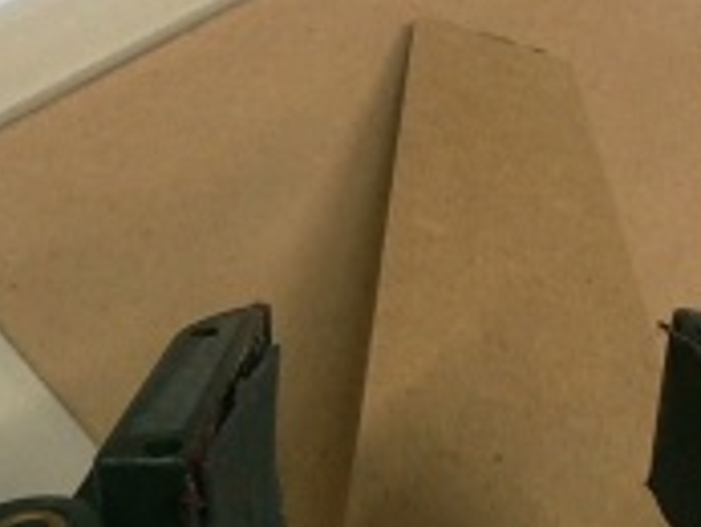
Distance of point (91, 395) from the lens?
Its depth is about 6.5 in.

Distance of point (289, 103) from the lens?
Its depth is about 8.1 in.

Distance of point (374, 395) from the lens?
Its depth is about 5.4 in.

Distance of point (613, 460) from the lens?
Its depth is about 5.1 in.

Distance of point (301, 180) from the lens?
Its depth is about 7.7 in.

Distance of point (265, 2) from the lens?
Its depth is about 8.6 in.

